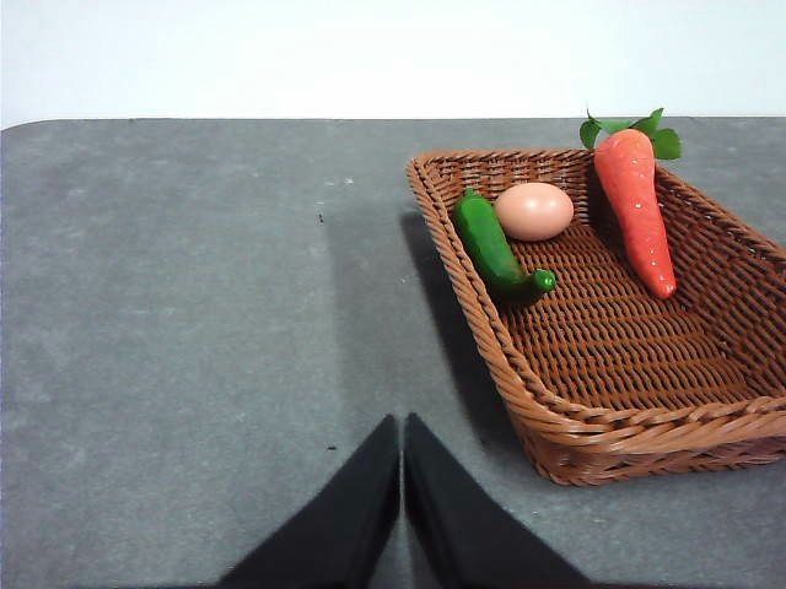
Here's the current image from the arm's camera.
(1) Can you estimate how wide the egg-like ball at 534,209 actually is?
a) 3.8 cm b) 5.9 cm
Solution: b)
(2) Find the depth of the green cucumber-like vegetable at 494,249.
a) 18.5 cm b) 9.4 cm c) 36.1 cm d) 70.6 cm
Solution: c)
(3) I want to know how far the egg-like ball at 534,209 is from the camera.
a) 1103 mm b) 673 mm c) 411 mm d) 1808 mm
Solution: c)
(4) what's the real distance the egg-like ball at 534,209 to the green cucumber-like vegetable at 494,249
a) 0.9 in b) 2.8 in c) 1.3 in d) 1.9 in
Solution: b)
